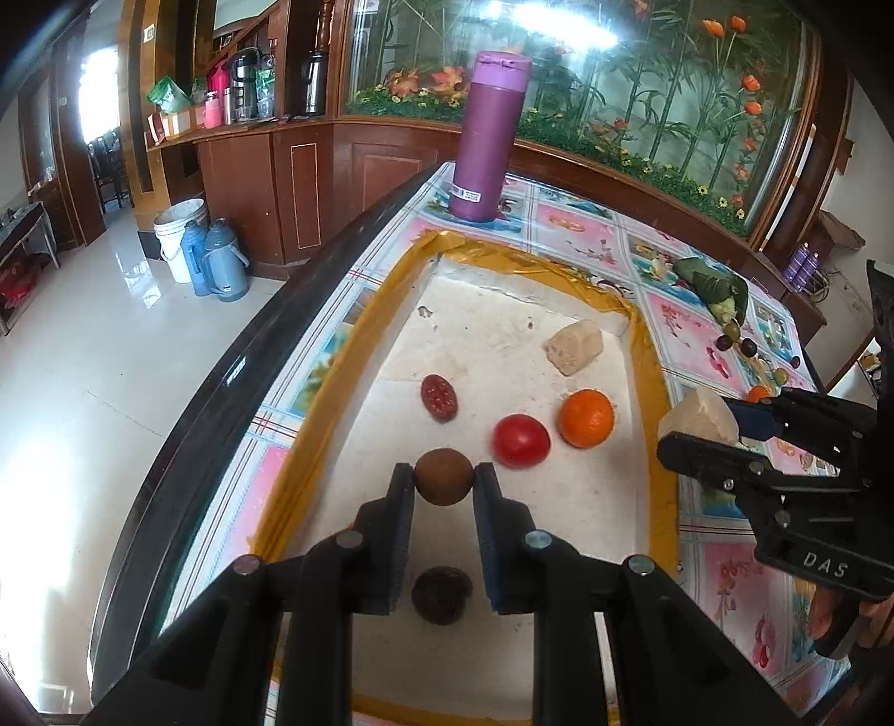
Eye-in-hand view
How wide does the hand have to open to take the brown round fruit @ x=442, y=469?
0.8 inches or so.
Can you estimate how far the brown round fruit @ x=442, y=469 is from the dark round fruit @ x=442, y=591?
2.4 inches or so.
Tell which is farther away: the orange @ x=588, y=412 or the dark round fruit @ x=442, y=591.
It would be the orange.
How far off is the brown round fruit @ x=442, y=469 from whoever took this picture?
Roughly 4.4 inches.
